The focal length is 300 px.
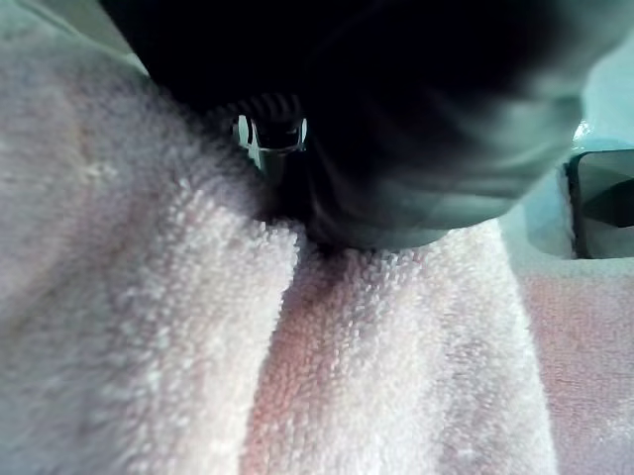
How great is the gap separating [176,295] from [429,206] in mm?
77

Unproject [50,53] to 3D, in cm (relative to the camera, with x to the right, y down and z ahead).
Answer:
(-9.9, -7.0, 10.6)

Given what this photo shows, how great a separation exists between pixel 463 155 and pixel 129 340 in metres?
0.096

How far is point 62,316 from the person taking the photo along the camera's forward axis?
85 mm

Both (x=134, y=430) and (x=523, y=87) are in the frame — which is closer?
(x=523, y=87)

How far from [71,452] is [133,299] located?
0.039 m

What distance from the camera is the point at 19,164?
0.096 meters

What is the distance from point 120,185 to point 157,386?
6.3 cm

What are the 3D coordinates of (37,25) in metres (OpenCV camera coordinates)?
(-0.107, -0.082, 0.108)

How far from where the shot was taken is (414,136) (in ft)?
0.210

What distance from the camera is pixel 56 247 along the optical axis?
0.092 meters

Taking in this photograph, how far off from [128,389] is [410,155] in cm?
9.1

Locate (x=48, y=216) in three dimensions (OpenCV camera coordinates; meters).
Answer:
(-0.087, -0.010, 0.094)

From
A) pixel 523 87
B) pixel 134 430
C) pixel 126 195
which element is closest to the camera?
pixel 523 87

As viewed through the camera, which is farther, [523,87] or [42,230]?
[42,230]

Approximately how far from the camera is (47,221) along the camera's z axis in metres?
0.093

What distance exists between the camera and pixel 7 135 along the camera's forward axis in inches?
3.78

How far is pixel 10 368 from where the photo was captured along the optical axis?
0.078 m

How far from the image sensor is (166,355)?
0.081 meters

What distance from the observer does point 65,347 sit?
81 millimetres

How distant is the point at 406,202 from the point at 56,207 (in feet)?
0.354

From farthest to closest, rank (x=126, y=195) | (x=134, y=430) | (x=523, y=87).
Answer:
(x=126, y=195), (x=134, y=430), (x=523, y=87)
